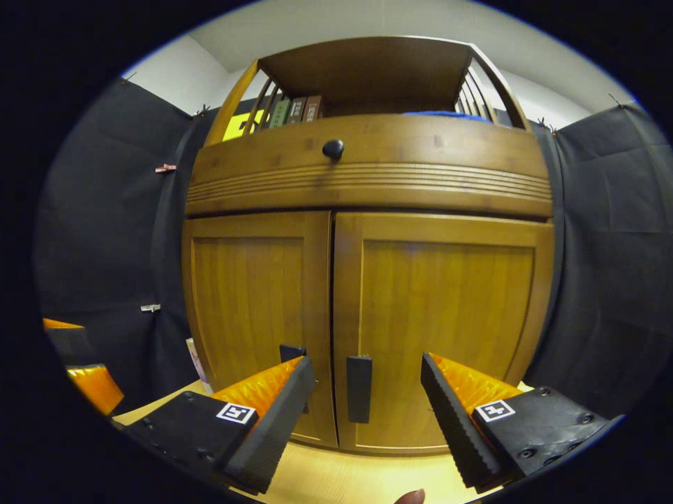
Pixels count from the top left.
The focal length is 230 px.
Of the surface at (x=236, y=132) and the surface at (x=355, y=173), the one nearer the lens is the surface at (x=355, y=173).
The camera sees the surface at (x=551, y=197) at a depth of 7.0 in.
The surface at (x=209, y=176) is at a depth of 11.8 in.
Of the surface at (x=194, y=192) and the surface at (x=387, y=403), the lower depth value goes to the surface at (x=387, y=403).
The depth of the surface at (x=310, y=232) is 9.9 in.
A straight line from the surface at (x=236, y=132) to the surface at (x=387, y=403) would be 41.7 in long.
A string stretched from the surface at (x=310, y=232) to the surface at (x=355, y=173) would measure 3.6 in.
